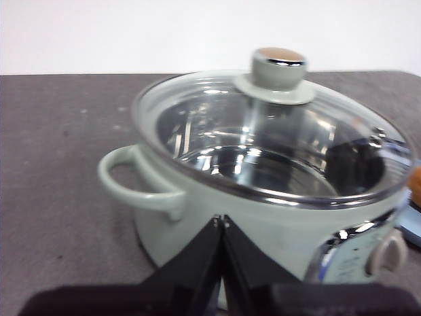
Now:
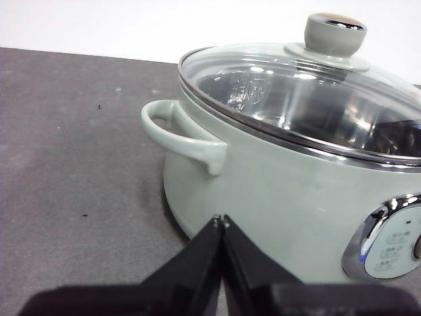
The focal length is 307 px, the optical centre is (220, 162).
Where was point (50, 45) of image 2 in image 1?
[10, 68]
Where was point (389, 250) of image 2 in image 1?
[342, 274]
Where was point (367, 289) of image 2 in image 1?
on the gripper
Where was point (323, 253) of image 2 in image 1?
hidden
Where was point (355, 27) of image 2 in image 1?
[295, 64]
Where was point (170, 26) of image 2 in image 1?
[131, 36]
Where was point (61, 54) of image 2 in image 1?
[22, 76]
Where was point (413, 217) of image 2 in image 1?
[360, 244]
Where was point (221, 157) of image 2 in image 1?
[180, 204]
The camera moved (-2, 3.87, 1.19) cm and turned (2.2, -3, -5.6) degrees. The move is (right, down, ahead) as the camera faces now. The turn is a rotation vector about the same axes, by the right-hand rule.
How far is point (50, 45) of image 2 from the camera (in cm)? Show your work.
In image 1: (10, 68)
Lens distortion: small
Without the rotation = (10, 68) rotated by (-2.2, 3, 5.6) degrees = (44, 65)
Parallax in y = 65 - 45 = 20 px
Pixels from centre = 65 - 162 = -97 px
Depth = (focal length * move down - pixels from centre * move ahead) / parallax = (307 * 3.87 - (-97) * 1.19) / 20 = (1188.09 - (-115.43)) / 20 = 1303.52 / 20 = 65.2 cm
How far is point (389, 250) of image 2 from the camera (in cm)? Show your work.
In image 1: (342, 274)
Lens distortion: small
Without the rotation = (342, 274) rotated by (-2.2, 3, 5.6) degrees = (350, 303)
Parallax in y = 303 - 250 = 53 px
Pixels from centre = 303 - 162 = 141 px
Depth = (focal length * move down - pixels from centre * move ahead) / parallax = (307 * 3.87 - 141 * 1.19) / 53 = (1188.09 - 167.79) / 53 = 1020.3 / 53 = 19.3 cm
